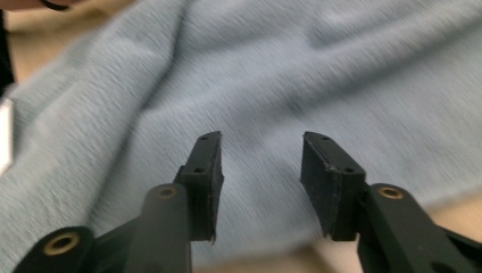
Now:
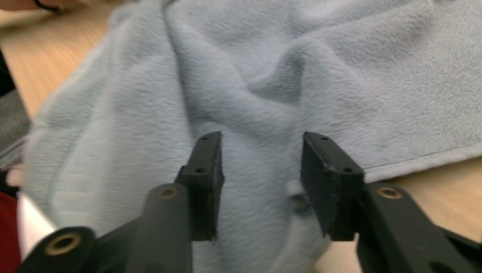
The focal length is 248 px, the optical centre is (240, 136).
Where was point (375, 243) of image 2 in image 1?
on the gripper
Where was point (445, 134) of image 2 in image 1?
out of view
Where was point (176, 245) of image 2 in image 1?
on the gripper
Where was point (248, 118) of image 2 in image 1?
hidden
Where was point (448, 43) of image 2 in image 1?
out of view
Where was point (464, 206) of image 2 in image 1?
out of view
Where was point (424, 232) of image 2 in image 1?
on the gripper
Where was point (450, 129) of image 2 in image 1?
out of view
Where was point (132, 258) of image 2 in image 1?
on the gripper
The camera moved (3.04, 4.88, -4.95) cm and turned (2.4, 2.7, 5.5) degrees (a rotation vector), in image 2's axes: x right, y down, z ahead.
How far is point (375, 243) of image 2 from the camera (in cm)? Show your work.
Same point in image 1: it moves with the camera, so can't triangulate
Estimated depth ≈ 6.3 cm
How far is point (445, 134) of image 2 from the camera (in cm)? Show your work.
Same point in image 1: out of view, so can't triangulate
Estimated depth ≈ 12.8 cm
